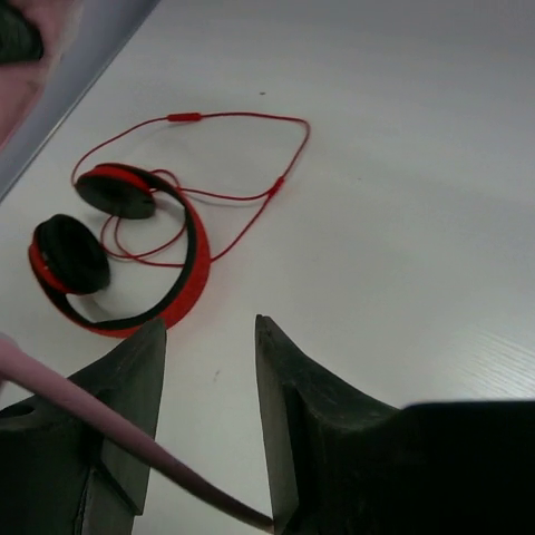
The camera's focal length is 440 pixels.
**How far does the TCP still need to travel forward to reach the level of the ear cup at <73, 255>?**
roughly 0.206 m

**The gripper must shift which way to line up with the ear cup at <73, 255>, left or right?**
left

